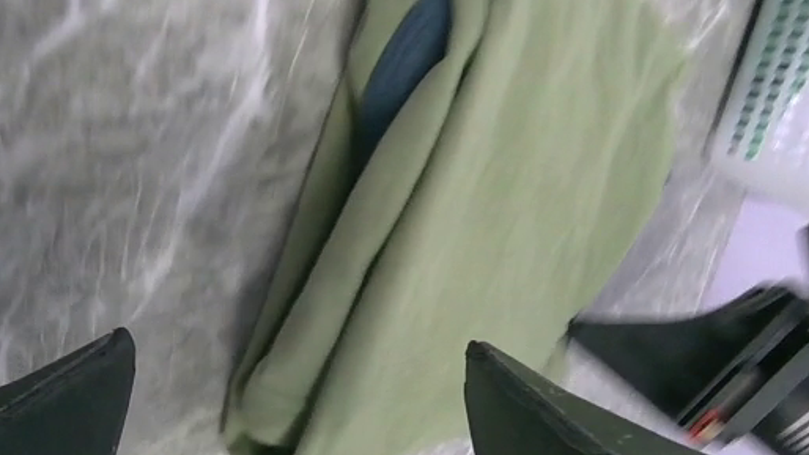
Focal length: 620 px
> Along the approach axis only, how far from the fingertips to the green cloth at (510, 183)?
10.0 cm
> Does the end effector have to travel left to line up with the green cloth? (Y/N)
N
